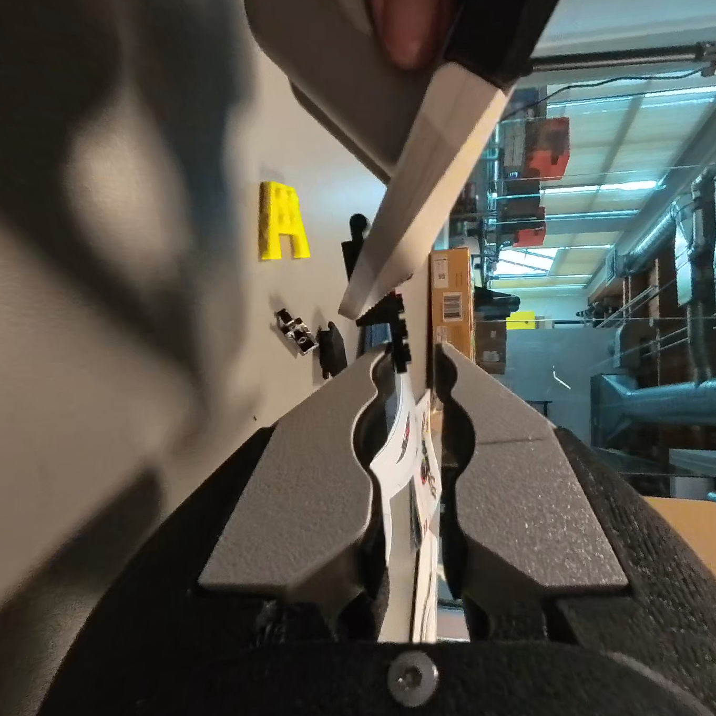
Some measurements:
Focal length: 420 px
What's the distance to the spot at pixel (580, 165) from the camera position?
About 4.743 m
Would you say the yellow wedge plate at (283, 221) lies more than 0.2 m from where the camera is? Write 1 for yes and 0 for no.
0
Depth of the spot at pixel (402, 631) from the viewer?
About 0.356 m
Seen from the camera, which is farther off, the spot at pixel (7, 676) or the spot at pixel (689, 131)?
The spot at pixel (689, 131)
